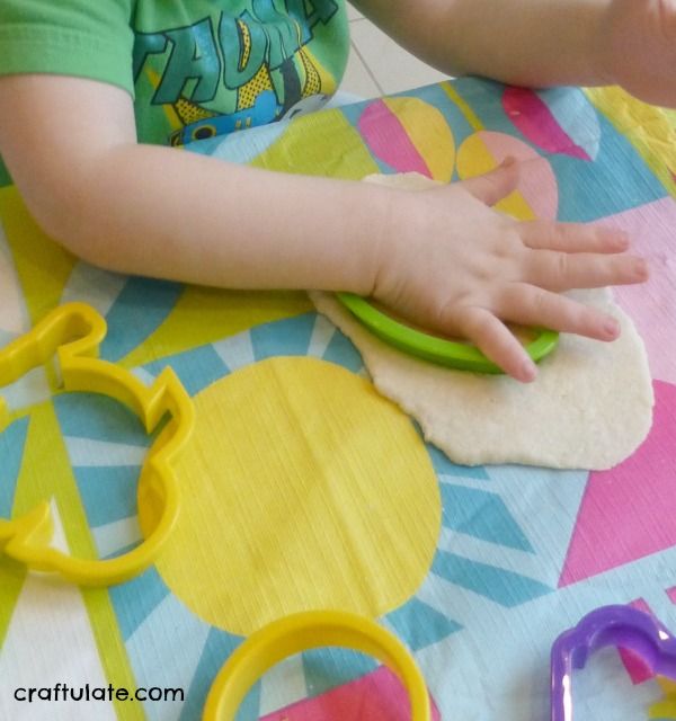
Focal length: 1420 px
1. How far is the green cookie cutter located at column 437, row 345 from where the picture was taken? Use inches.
I'd estimate 22.6 in.
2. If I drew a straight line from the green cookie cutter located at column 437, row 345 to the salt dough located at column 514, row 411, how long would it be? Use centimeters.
They're about 4.1 cm apart.
